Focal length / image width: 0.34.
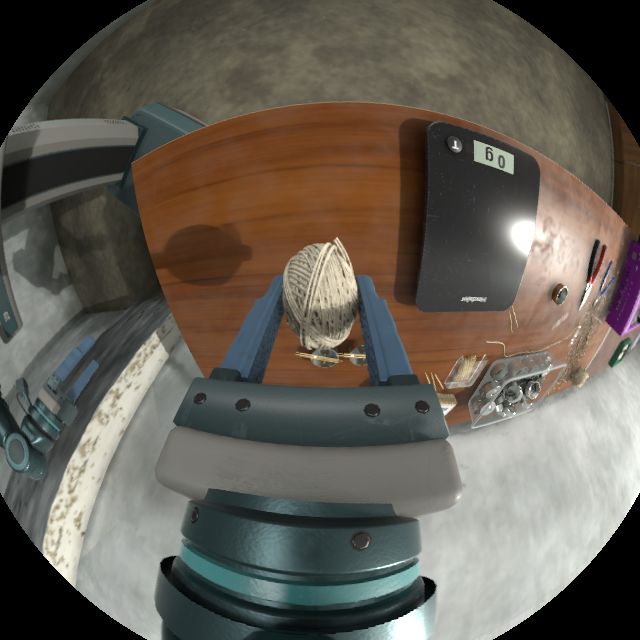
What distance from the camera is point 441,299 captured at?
235 millimetres

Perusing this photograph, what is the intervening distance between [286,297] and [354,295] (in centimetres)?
4.0

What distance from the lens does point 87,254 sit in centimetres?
93.6

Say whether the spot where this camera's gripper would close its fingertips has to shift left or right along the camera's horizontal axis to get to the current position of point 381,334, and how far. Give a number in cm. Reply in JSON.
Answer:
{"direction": "right", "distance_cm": 2.7}

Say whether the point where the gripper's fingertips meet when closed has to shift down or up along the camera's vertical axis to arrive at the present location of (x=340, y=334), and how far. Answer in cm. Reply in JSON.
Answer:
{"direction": "down", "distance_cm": 3.6}

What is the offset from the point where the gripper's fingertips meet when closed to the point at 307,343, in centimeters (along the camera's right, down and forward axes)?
(-0.9, 4.2, -3.3)

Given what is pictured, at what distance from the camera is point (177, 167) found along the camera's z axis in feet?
0.558

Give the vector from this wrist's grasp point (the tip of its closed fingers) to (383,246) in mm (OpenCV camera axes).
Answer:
(67, -53, 57)

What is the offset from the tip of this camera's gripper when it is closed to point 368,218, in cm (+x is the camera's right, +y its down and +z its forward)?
(4.8, -7.8, 4.0)

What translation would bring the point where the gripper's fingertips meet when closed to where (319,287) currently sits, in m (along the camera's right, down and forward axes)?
(-0.002, 0.010, -0.051)

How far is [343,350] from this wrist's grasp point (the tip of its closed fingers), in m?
0.164

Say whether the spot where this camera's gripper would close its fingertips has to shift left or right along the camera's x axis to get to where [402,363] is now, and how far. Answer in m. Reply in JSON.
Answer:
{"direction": "right", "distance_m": 0.032}

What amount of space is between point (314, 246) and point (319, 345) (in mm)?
63

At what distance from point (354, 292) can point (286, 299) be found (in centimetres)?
4.0

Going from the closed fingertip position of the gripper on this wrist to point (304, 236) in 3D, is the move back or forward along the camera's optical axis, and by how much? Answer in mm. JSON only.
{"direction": "forward", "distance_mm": 55}

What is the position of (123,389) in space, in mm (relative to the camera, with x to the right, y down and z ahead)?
(-661, 234, 500)

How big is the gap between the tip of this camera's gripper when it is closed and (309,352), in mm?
168

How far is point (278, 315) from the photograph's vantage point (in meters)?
0.131

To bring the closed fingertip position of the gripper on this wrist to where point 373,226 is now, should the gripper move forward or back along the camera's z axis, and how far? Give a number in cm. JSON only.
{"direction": "forward", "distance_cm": 4.5}

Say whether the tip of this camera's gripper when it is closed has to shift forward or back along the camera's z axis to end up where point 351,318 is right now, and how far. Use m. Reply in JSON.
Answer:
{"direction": "back", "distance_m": 0.035}
